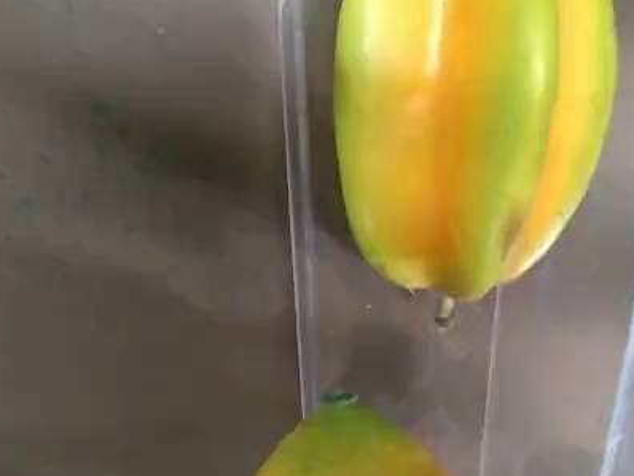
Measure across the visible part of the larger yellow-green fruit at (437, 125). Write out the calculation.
Actual size ≈ 6.8 cm
Edges: (333, 125), (607, 125)
Apparent size = 607 - 333 = 274 px
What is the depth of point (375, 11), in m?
0.13
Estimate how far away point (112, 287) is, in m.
0.18
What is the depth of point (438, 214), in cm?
14.6
